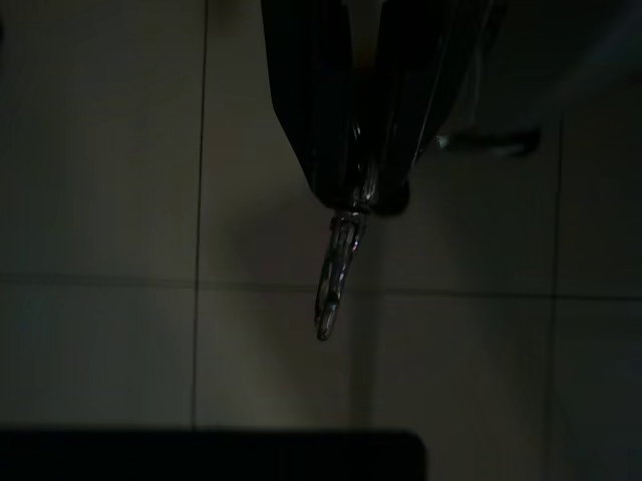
Ranking pixel <198, 19> and pixel <320, 116> by depth, the farther comes out as pixel <198, 19>.
From the viewpoint of this photo, pixel <408, 199> is 25 inches away.
Pixel <337, 141> is at a depth of 3 inches.
